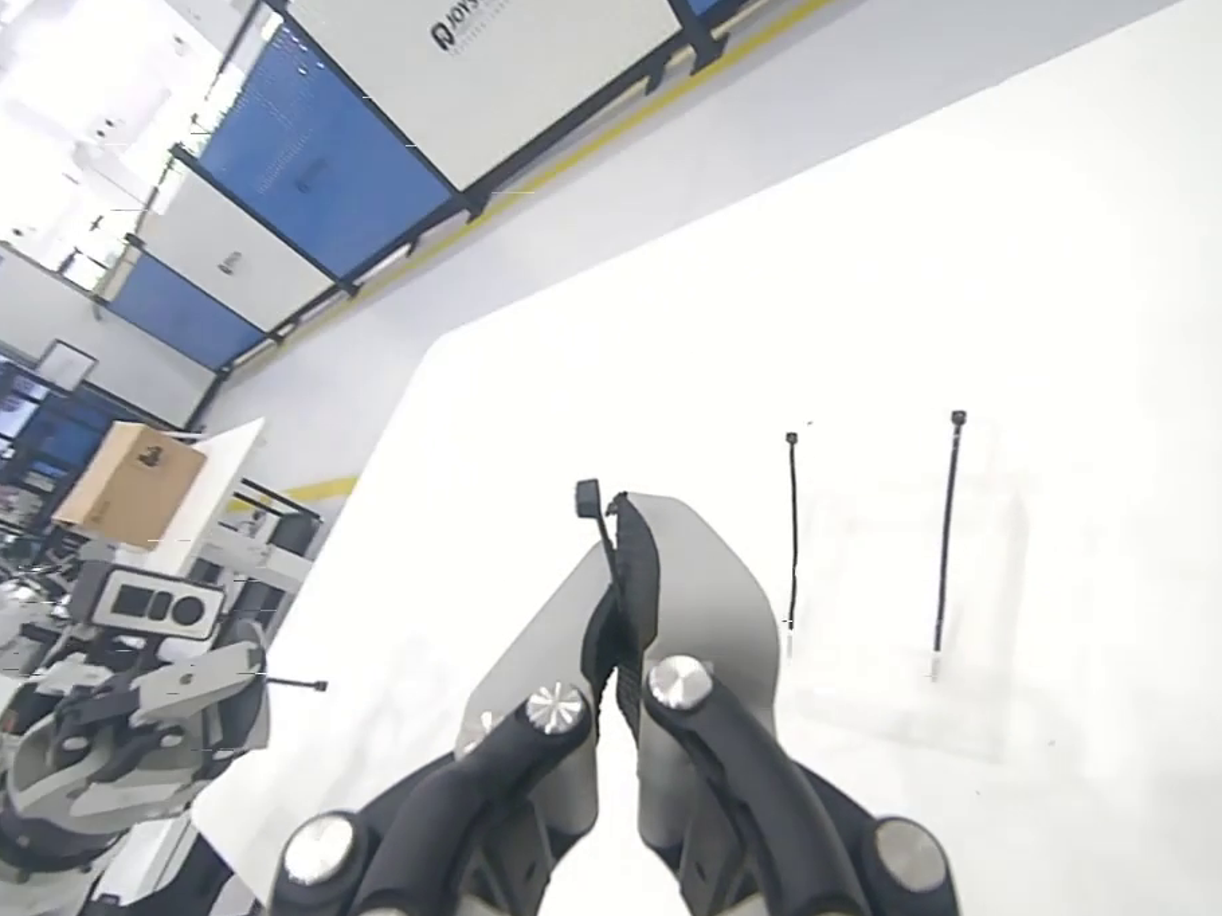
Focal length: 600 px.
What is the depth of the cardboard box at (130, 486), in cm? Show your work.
Physical span: about 30.2 cm
Edge pixels: (100, 537), (162, 433)
Span in pixels = sqrt((162 - 100)^2 + (537 - 433)^2) = 121 px
Distance from the camera = focal length * physical span / span in pixels = 600 * 30.2 / 121 = 149.8 cm
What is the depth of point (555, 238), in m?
2.258
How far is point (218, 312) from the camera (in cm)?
394.2
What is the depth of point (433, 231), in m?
3.149
